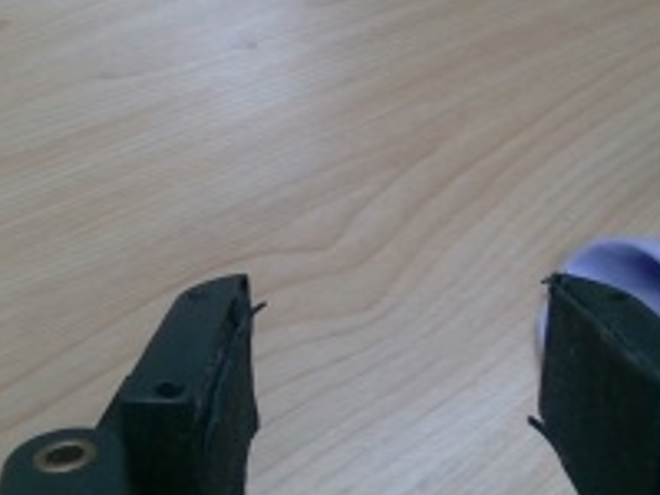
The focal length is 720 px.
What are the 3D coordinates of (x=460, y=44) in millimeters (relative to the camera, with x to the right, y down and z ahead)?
(52, -80, 290)

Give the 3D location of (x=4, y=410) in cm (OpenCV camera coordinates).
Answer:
(-8.2, 4.2, 17.8)

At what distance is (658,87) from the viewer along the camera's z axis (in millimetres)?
280

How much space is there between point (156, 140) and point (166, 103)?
0.061 ft

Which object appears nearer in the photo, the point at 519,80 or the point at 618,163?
the point at 618,163

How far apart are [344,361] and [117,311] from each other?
6.5cm

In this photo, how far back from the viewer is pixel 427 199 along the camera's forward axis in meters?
0.234

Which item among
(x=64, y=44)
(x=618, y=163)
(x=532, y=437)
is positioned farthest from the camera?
(x=64, y=44)

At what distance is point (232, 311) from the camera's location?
0.299ft

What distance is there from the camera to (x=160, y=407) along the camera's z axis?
70 mm

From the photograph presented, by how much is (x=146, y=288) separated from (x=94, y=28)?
5.08 inches

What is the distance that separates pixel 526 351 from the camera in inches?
7.86

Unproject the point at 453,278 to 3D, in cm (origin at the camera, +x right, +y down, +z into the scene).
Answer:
(3.7, 1.0, 21.4)

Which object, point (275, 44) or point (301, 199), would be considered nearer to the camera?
point (301, 199)

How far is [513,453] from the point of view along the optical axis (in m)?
0.180

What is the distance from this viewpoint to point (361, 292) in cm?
20.9

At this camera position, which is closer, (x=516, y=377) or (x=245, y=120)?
(x=516, y=377)

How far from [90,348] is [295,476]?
6.6 centimetres

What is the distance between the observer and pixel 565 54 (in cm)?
29.0

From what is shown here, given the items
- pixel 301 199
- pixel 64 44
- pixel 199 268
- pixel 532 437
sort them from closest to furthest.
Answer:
pixel 532 437
pixel 199 268
pixel 301 199
pixel 64 44

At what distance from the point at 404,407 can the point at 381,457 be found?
16mm

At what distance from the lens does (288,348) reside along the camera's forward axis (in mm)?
195

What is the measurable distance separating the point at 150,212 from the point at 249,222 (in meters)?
0.031
